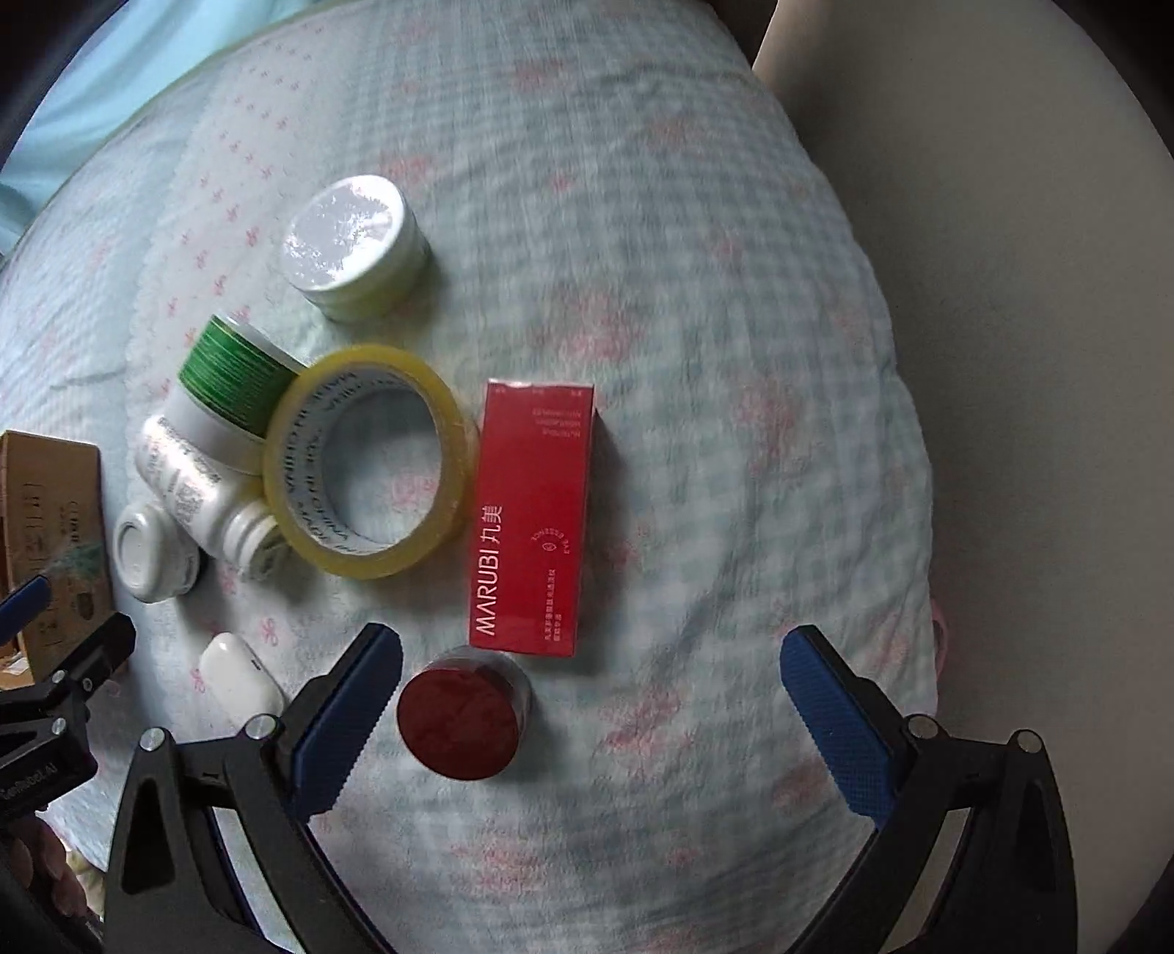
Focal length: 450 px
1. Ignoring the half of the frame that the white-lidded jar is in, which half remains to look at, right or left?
right
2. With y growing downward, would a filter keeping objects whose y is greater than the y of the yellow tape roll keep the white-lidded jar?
no
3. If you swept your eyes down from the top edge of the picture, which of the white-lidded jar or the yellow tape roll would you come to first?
the white-lidded jar
